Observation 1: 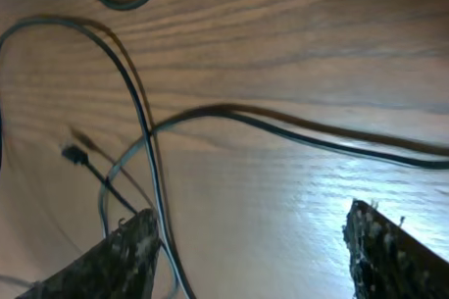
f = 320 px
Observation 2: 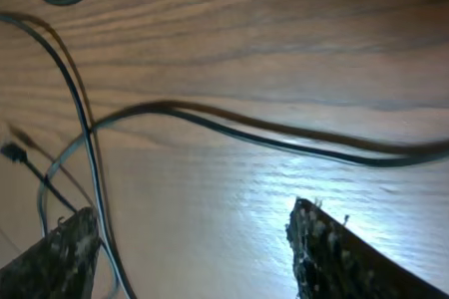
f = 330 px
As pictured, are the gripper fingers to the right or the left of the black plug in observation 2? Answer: right
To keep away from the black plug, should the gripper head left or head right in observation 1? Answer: right
